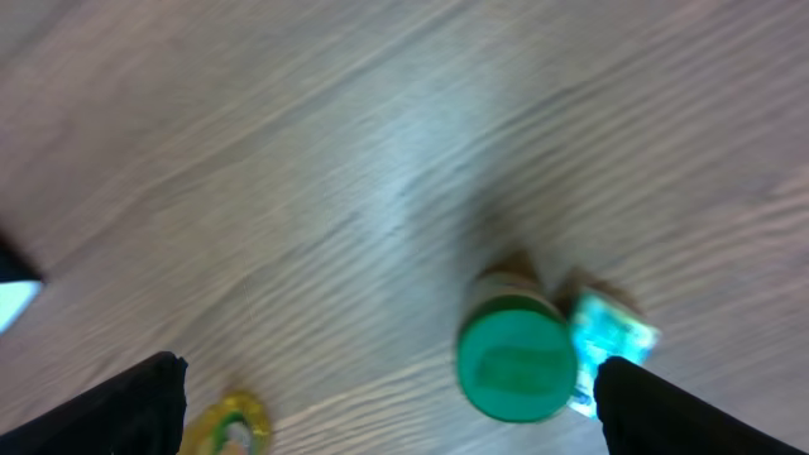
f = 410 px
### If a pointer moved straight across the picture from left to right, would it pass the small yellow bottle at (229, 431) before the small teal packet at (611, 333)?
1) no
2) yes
2

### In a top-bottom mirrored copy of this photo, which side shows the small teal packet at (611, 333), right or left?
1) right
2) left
1

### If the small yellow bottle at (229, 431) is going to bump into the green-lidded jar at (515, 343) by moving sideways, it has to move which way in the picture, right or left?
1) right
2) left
1

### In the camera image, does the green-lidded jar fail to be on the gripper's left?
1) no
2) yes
2

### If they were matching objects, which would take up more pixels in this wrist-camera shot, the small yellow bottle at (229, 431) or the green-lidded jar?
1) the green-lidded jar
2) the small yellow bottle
1

